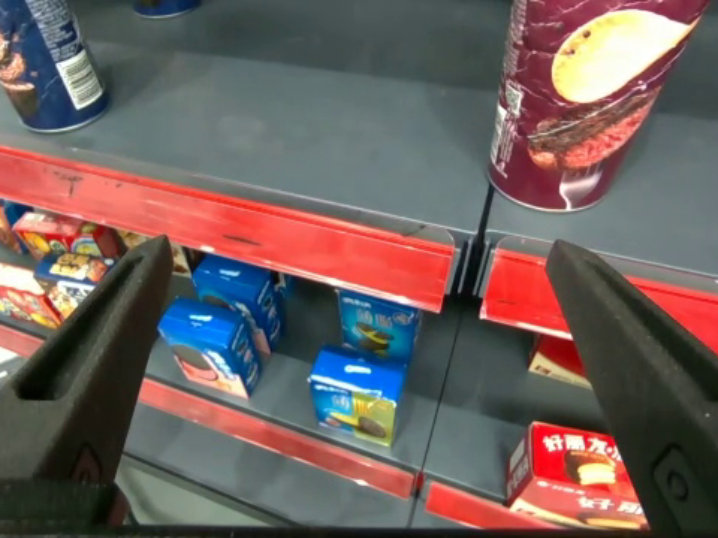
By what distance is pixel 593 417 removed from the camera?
61.4cm

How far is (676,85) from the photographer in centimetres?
33.8

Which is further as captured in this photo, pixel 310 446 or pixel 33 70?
pixel 310 446

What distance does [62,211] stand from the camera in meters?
0.341

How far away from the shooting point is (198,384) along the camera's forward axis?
0.632m

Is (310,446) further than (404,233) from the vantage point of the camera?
Yes

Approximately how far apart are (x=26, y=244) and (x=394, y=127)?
687 mm

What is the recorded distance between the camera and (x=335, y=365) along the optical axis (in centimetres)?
53.3

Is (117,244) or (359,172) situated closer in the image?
(359,172)

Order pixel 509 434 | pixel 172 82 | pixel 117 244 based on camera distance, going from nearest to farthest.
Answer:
pixel 172 82, pixel 509 434, pixel 117 244

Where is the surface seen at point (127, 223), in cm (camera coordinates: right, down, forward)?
(-15.9, -3.1, 32.5)

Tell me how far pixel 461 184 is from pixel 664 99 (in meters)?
0.159

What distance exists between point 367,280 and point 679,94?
243 mm

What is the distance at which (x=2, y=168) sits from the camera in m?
0.342

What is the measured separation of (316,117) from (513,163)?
147 millimetres

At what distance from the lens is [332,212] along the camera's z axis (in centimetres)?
28.5

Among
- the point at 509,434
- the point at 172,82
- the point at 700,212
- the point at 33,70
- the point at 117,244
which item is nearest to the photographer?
the point at 700,212

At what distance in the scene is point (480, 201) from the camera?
278mm

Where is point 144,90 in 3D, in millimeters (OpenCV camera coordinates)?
(-170, -142, 376)

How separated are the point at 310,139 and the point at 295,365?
1.346 ft

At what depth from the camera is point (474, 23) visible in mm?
417

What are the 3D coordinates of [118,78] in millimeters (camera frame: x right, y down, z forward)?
(-198, -158, 389)

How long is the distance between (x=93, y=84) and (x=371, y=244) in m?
0.244
